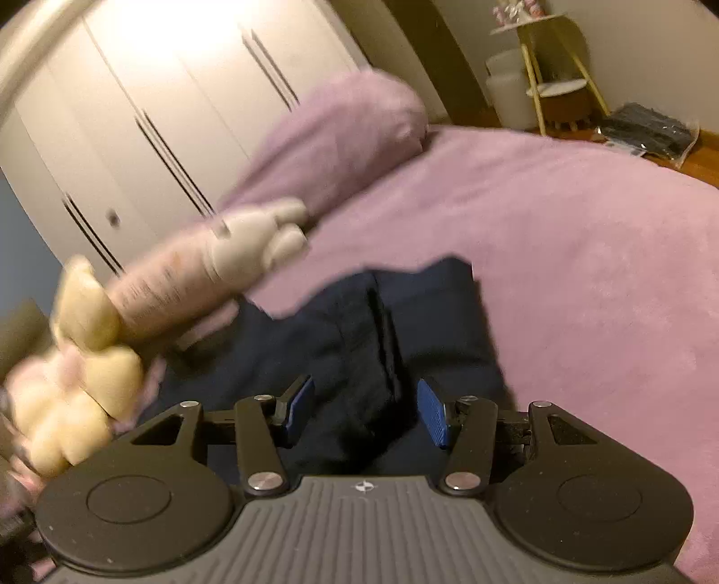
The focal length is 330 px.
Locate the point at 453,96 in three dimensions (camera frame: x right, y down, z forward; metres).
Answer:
(0.897, -2.106, 2.863)

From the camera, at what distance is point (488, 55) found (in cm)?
191.6

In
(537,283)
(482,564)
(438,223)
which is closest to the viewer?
(482,564)

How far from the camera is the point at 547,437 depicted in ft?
0.216

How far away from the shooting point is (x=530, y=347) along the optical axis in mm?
198

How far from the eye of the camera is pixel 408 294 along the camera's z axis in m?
0.255

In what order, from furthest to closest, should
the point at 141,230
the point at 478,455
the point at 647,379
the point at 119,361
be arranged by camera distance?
the point at 141,230 > the point at 119,361 > the point at 647,379 > the point at 478,455

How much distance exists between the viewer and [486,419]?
80 mm

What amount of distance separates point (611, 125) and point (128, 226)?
288.0cm

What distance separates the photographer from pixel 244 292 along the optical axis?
0.591 meters

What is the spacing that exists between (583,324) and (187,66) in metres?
2.215

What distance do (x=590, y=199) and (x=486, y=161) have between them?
0.223 m

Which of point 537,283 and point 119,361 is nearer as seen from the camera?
point 537,283

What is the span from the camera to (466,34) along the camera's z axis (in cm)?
193.3

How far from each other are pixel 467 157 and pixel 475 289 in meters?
0.353

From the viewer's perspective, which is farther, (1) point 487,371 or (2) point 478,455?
(1) point 487,371

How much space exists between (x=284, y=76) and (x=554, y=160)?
180.9 centimetres

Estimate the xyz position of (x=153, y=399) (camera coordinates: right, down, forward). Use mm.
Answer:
(-292, 133, 384)

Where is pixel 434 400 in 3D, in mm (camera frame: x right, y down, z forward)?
(22, 30, 101)

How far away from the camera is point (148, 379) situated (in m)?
0.578

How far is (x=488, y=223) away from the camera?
327 millimetres

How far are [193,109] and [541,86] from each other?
6.614ft

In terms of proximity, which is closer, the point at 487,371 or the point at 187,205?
the point at 487,371
